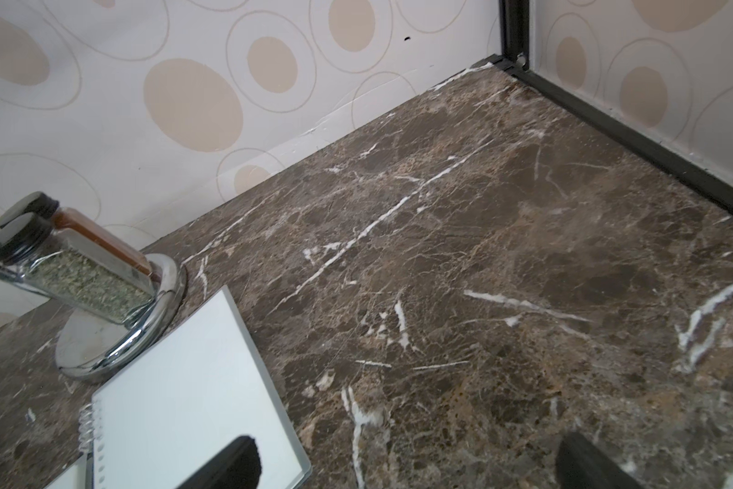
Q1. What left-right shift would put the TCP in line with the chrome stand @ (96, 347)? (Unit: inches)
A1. About 13 in to the left.

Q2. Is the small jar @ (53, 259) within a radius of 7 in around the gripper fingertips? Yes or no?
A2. No

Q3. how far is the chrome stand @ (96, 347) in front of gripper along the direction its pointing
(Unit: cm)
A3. Approx. 18 cm.

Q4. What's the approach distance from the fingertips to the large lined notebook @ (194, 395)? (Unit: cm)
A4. 13 cm forward.

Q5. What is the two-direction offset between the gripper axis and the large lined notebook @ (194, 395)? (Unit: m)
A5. It's 0.18 m to the left and 0.11 m down in the gripper's frame.

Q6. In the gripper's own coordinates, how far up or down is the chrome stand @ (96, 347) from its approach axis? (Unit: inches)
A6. For the arm to point straight at the chrome stand @ (96, 347), its up/down shift in the tool frame is 5 in down.

